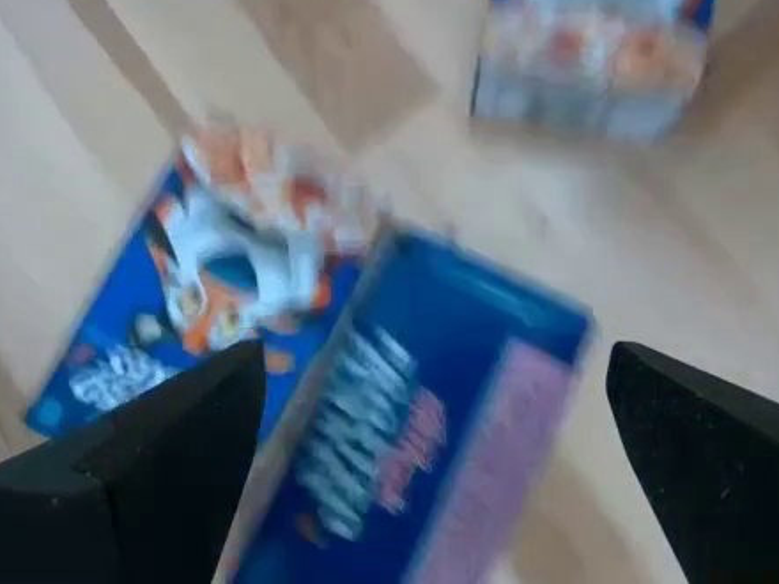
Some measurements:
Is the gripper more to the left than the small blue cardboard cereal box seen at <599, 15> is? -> yes
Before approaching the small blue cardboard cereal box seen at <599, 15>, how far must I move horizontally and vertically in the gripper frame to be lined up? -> Go 6.0 cm to the right and 6.8 cm up.
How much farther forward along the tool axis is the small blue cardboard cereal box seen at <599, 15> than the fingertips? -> It's 11.0 cm.
